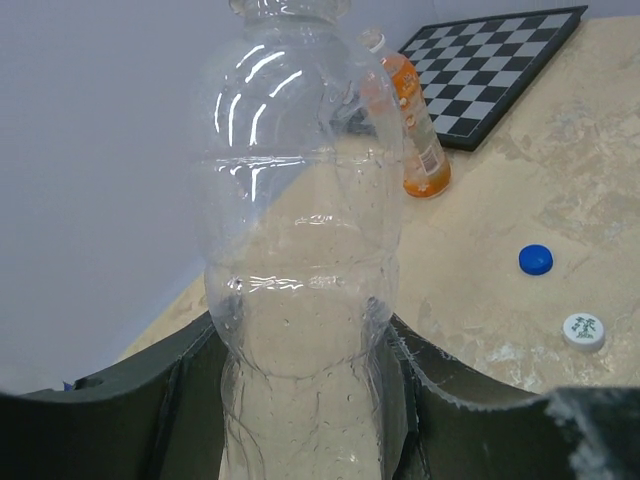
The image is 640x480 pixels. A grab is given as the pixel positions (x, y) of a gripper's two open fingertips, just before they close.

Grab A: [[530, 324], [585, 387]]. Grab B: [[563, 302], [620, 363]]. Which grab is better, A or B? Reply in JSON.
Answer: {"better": "B", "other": "misses"}

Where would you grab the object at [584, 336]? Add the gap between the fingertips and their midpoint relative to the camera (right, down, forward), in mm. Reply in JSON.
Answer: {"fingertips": [[548, 332], [620, 336]], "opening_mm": 52, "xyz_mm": [218, 77, 327]}

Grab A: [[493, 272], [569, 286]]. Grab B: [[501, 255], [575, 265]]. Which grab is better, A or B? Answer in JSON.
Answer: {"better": "B", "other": "misses"}

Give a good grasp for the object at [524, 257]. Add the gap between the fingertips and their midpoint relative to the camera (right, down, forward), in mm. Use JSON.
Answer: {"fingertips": [[507, 265], [565, 257]], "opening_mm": 52, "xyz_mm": [209, 19, 387]}

